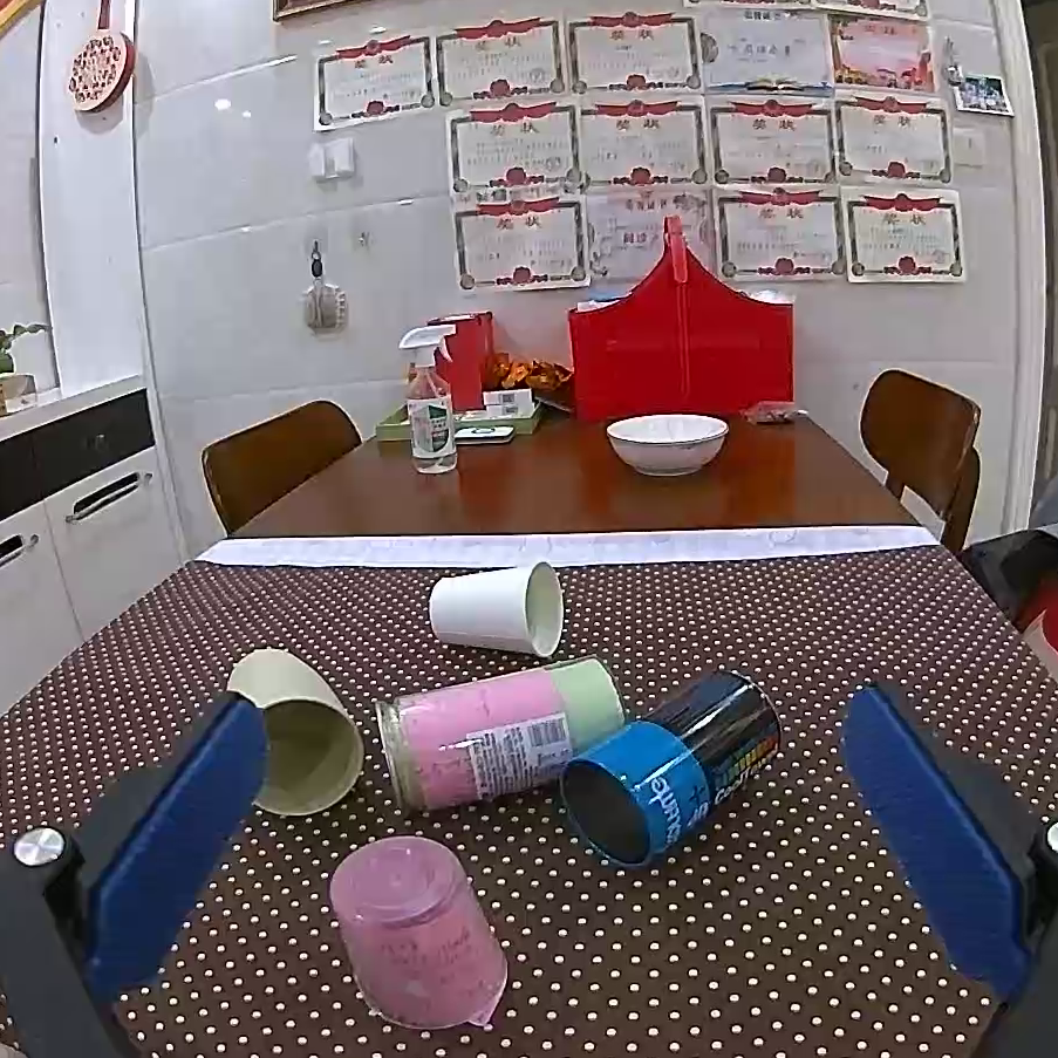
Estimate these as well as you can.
If you numbered the white paper cup at column 499, row 607 and the blue-and-black cup at column 669, row 769 from right to left, which would get number 1: the white paper cup at column 499, row 607 or the blue-and-black cup at column 669, row 769?
Options: the blue-and-black cup | the white paper cup
the blue-and-black cup
Looking at the front of a transparency of this image, is the blue-and-black cup at column 669, row 769 on the left or right of the beige cup at column 306, row 739?
Options: left | right
right
If a photographer sorted just the pink cup at column 420, row 941 and the pink-and-green cup at column 499, row 734 into near and far layers, would the pink cup at column 420, row 941 go in the background or the foreground?
Options: the background | the foreground
the foreground
To make the white paper cup at column 499, row 607's bounding box enclose the beige cup at column 306, row 739 as well, do you extend it on the left or right side?
Options: left | right
left
Trimming the image from the top edge downward, which of the pink cup at column 420, row 941 or the pink-and-green cup at column 499, row 734 stays visible longer?
Options: the pink cup | the pink-and-green cup
the pink cup
If the camera may only move in a straight line, which of the beige cup at column 306, row 739 or the pink cup at column 420, row 941 is the shorter trip to bump?
Options: the beige cup | the pink cup
the pink cup
